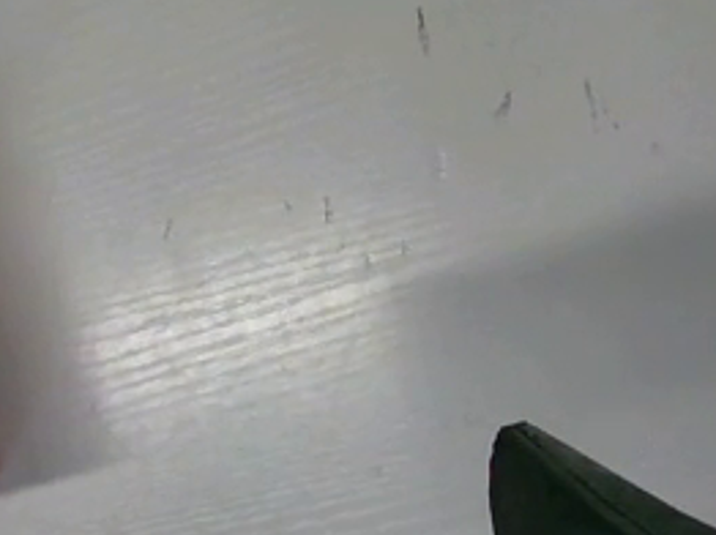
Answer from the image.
Tell me if the spot at pixel (301, 312) is beyond 30 in from the camera. (Y/N) N.
How far is it from the spot at pixel (301, 312) over to the spot at pixel (608, 457)? Approx. 3.4 in.
How far is it from the spot at pixel (703, 402) over to the spot at pixel (403, 227)? Approx. 3.3 in.
Please report the distance between the lens and the spot at pixel (181, 135). Approx. 11.6 in.
How much is the distance from the spot at pixel (345, 12) to the spot at pixel (181, 135)? Approx. 2.2 in.
depth of the spot at pixel (403, 227) Approx. 11.0 in.
